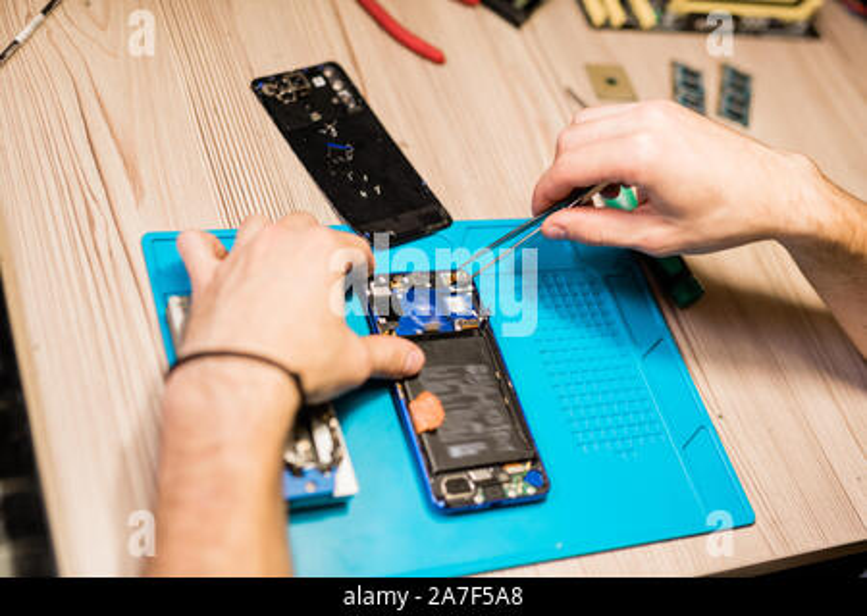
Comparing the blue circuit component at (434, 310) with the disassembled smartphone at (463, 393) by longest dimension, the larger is the disassembled smartphone.
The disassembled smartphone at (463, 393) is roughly 6 centimetres across.
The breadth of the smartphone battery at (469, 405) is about 6 centimetres.
